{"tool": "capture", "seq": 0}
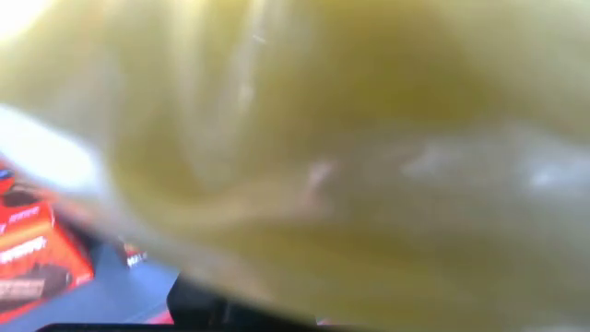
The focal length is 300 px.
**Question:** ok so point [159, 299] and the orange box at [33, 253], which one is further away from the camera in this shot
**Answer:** point [159, 299]

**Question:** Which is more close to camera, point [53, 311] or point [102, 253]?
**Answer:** point [53, 311]

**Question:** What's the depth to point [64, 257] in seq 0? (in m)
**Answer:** 0.312

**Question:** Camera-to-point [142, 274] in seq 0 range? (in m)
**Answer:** 0.361

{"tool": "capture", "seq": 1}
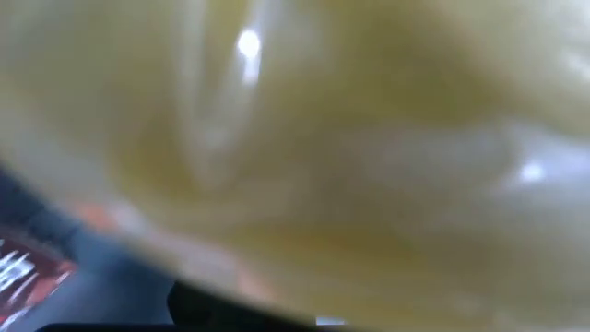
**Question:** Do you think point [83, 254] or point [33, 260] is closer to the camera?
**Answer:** point [33, 260]

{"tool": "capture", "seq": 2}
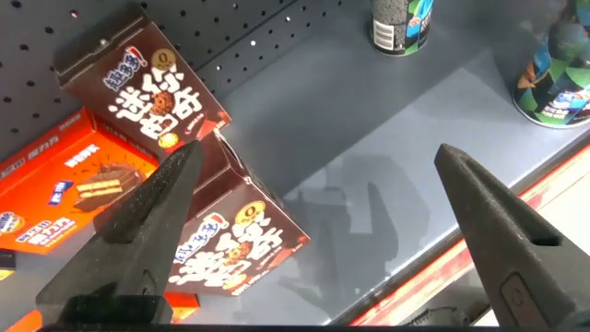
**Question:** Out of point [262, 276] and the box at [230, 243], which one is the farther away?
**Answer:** point [262, 276]

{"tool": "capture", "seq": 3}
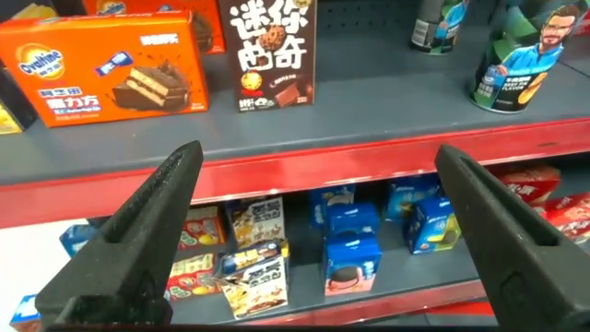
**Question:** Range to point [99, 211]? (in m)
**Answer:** 0.308

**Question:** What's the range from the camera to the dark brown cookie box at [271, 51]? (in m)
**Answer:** 0.310

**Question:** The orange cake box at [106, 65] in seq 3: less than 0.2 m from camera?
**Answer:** No.

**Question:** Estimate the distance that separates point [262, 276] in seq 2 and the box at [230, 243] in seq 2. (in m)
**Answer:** 0.099

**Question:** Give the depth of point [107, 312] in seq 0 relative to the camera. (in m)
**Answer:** 0.326

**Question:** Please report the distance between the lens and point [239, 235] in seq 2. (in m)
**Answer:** 0.196

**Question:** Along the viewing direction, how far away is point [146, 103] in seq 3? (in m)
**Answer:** 0.334

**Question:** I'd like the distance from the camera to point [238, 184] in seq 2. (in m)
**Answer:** 0.159

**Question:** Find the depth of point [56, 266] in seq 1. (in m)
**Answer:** 0.293

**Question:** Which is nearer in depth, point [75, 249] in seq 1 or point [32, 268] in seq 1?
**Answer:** point [32, 268] in seq 1

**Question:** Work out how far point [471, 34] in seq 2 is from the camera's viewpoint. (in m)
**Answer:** 0.338

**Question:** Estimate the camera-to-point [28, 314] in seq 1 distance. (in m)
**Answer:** 0.284

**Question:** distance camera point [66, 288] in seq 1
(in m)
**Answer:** 0.299

